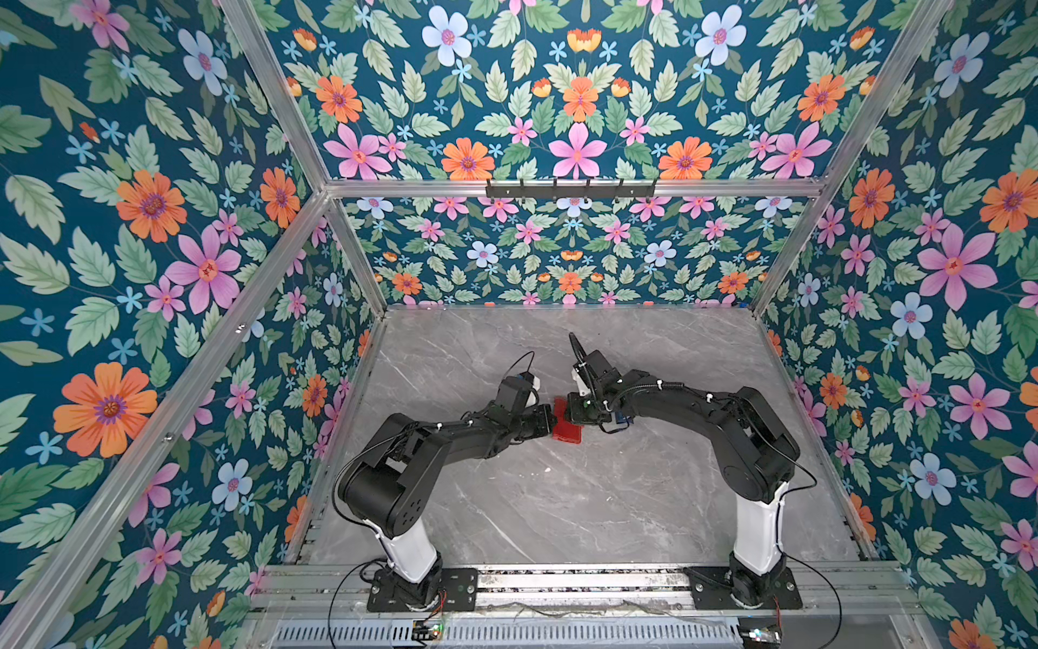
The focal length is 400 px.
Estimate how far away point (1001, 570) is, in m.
0.60
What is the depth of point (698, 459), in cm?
92.1
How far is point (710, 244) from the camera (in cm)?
109.8
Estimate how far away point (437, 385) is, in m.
1.06
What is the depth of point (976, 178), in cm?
62.9
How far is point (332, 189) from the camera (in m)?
0.95
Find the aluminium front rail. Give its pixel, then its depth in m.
(871, 590), 0.768 m
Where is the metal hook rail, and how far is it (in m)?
(521, 191), 0.941 m
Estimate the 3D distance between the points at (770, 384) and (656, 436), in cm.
35.8
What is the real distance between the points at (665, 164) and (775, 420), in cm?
64.2
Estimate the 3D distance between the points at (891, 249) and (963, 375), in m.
0.27
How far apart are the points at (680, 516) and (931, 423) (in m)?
0.49
